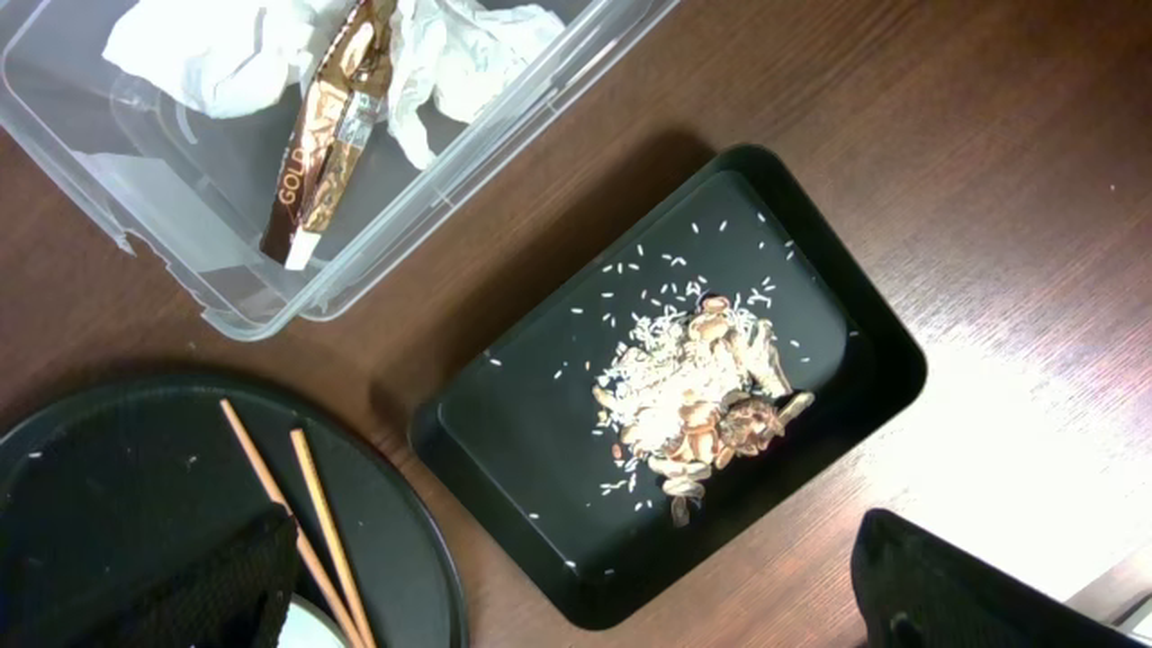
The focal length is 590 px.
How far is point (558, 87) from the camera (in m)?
0.354
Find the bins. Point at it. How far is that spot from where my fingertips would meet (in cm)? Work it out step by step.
Where the fingertips would meet: at (569, 536), depth ≈ 9.5 cm
Bins: at (576, 611), depth ≈ 37.6 cm
Ahead = object depth - fingertip depth = 37.6 - 9.5 = 28.1 cm
Right of the fingertips ≈ 0.4 cm
Down from the fingertips ≈ 15.2 cm
Total distance = sqrt(ahead^2 + right^2 + down^2) = sqrt(28.1^2 + 0.4^2 + 15.2^2) = 32.0 cm
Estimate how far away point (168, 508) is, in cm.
39.4
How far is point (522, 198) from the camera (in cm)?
36.8
